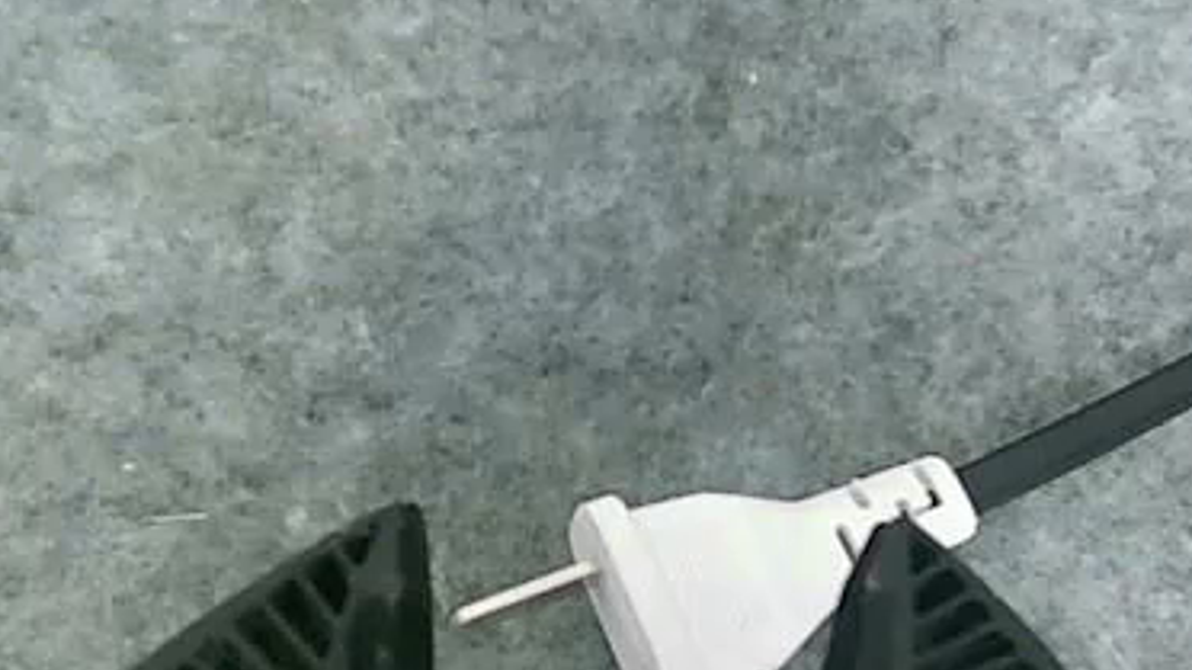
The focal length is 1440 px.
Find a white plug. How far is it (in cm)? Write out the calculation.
Location: (709, 588)
Opposite edges: (651, 505), (774, 669)
Apparent size = sqrt((774 - 651)^2 + (669 - 505)^2) = 205 px
Real size: about 2.0 cm
Depth = focal length * real size / apparent size = 1440 * 2.0 / 205 = 14.0 cm
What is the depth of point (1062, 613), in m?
0.157
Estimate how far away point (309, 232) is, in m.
0.161
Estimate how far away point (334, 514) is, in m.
0.156
